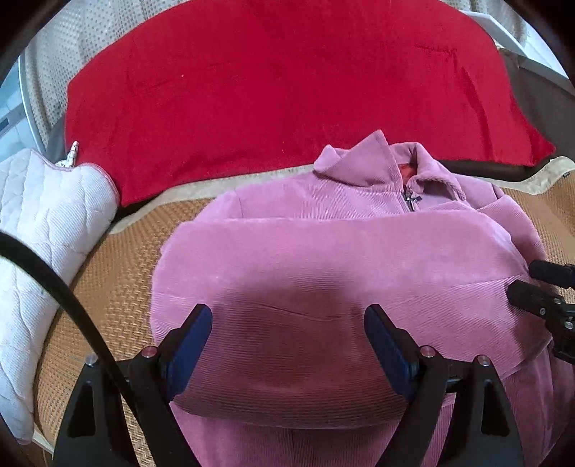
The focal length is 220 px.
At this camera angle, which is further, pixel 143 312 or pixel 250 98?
pixel 250 98

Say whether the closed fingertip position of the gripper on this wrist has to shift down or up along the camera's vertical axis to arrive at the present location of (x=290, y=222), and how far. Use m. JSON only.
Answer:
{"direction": "up", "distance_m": 0.056}

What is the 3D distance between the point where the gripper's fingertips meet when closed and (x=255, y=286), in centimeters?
2.5

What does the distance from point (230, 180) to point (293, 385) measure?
0.306m

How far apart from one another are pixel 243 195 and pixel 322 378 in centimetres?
20.8

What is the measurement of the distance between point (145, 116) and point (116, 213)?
0.208 m

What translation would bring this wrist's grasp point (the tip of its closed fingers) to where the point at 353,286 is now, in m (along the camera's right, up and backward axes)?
(0.042, 0.010, -0.001)

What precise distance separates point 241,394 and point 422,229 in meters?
0.172

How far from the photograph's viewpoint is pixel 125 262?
0.243 meters

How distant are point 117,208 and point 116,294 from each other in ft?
0.743

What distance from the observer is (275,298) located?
0.440 ft

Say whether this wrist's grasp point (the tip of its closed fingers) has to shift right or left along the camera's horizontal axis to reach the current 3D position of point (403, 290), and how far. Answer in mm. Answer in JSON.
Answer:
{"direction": "right", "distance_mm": 74}

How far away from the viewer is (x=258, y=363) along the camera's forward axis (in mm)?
107

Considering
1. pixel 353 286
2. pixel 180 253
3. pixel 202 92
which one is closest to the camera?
pixel 353 286

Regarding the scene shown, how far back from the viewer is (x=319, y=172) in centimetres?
26.1

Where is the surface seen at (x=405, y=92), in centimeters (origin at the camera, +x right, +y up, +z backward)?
(22.4, 29.0, -29.1)

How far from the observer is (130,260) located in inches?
9.53

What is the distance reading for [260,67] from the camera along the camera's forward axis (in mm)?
304

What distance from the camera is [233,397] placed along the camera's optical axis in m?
0.092

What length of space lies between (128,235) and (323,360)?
1.110ft

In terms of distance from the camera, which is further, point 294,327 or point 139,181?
point 139,181

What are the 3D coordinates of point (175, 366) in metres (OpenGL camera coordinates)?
(-0.040, -0.043, -0.063)

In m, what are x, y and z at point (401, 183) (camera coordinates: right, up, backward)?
(0.129, 0.071, -0.215)

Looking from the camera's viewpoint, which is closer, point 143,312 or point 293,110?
point 143,312

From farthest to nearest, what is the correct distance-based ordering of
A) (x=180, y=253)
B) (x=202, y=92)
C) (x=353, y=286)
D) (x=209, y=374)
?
1. (x=202, y=92)
2. (x=180, y=253)
3. (x=353, y=286)
4. (x=209, y=374)

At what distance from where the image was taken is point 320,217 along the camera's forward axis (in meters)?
0.221

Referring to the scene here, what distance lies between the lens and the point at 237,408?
0.290 ft
